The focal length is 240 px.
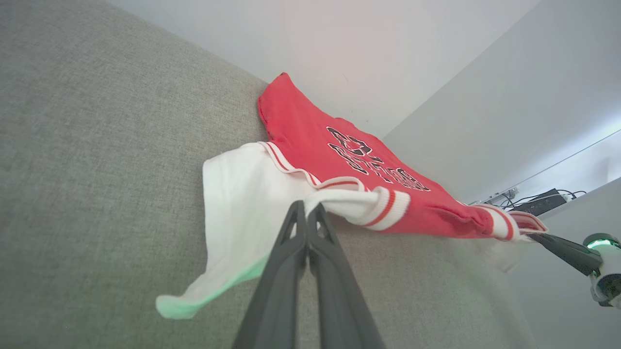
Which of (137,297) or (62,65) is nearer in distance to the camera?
(137,297)

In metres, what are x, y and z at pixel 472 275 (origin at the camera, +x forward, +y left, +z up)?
(0.382, -0.268, -0.184)

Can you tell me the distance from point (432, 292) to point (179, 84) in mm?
372

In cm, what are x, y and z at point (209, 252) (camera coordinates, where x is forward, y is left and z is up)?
(15.5, 6.6, -5.8)

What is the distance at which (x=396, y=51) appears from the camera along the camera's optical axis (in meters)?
0.572

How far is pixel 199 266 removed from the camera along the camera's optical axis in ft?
0.493

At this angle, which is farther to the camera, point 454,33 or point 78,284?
point 454,33

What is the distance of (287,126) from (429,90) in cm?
57.4

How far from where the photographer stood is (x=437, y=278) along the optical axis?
1.002 ft

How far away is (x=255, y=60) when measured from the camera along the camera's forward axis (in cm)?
53.4

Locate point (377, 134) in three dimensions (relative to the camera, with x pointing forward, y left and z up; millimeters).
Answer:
(793, -225, 103)

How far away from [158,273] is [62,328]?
0.046 meters

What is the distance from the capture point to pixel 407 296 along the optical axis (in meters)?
0.252

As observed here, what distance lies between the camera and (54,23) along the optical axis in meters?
0.198

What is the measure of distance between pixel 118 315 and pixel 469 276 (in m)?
0.453

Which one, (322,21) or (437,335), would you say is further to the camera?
(322,21)

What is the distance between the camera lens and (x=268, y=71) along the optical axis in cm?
56.0

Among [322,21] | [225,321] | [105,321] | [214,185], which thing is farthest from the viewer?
[322,21]

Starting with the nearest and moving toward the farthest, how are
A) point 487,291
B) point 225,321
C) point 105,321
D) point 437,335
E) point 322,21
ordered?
point 105,321 → point 225,321 → point 437,335 → point 487,291 → point 322,21

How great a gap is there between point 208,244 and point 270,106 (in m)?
0.179

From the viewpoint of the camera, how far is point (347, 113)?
698 millimetres

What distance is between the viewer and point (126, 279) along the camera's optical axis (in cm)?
12.6

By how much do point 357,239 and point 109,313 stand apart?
204 mm
